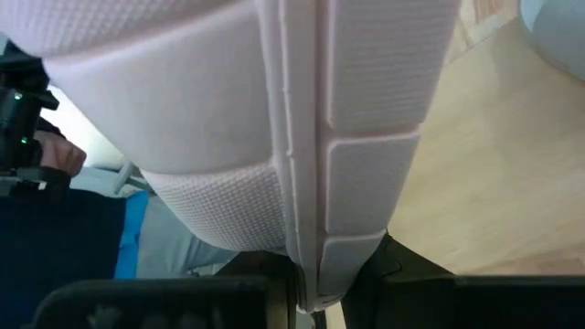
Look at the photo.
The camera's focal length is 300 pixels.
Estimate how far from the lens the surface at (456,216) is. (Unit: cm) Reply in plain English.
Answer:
27.3 cm from the camera.
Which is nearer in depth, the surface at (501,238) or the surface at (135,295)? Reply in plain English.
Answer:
That would be the surface at (135,295).
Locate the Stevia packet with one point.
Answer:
I'd need a view that shows the Stevia packet, and this one doesn't.
